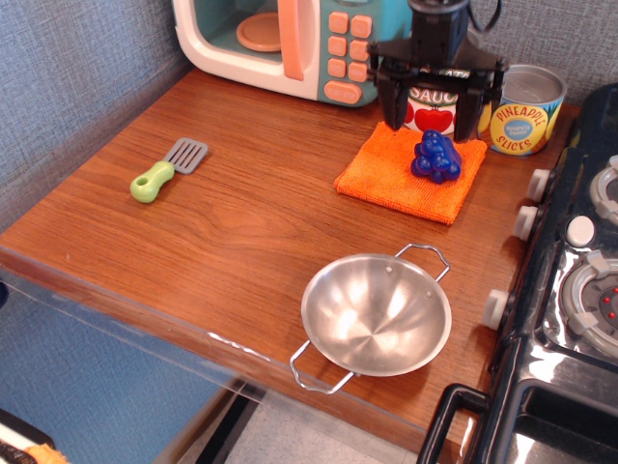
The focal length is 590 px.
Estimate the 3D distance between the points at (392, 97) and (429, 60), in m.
0.043
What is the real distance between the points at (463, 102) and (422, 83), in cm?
3.5
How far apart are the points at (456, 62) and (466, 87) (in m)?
0.020
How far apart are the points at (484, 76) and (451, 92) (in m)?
0.026
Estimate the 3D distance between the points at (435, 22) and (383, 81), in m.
0.063
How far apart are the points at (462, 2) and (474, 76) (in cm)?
5.7
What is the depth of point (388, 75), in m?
0.433
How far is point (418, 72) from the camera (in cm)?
43.7
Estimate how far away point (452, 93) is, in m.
0.430
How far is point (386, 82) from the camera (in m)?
0.436
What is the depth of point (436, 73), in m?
0.433
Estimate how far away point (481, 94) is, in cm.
41.0
